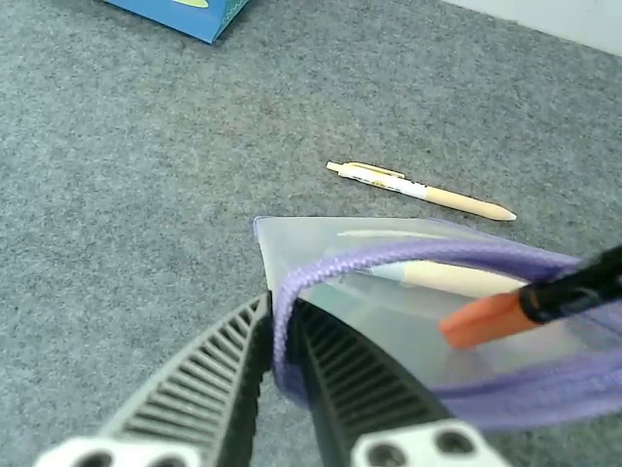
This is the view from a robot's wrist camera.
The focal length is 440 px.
Input: What's the distance from my viewpoint to the beige pen at [418, 190]?
Output: Approximately 325 mm.
Input: depth of the spot at pixel [334, 52]
Output: Approximately 384 mm.
Input: Camera distance of the spot at pixel [121, 398]?
Output: Approximately 261 mm.
Input: Compute the depth of the spot at pixel [203, 88] in camera coordinates.
Output: Approximately 359 mm.
